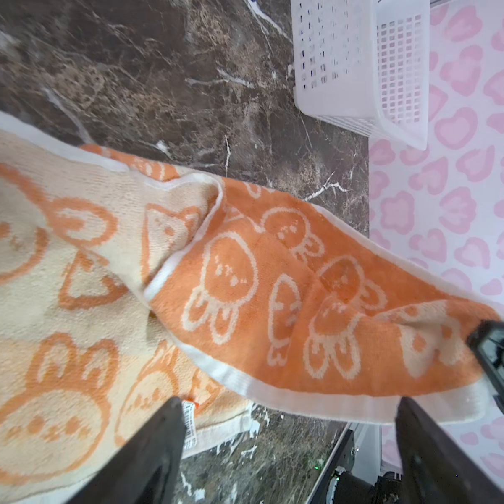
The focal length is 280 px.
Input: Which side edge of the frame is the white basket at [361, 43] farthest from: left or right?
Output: left
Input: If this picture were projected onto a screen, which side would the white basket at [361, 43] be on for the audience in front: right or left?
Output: right
